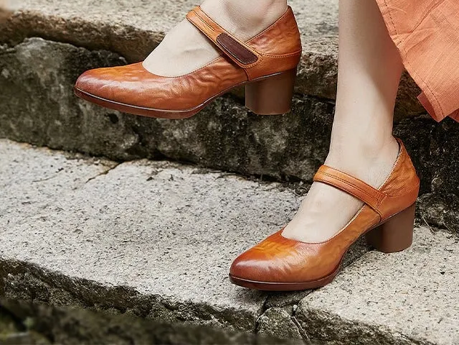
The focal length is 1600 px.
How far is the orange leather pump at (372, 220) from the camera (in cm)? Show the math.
Endpoints: (230, 267), (419, 182)
Real size: about 20.8 cm
Apparent size = sqrt((419 - 230)^2 + (267 - 182)^2) = 207 px
Distance = focal length * real size / apparent size = 1600 * 20.8 / 207 = 160.8 cm
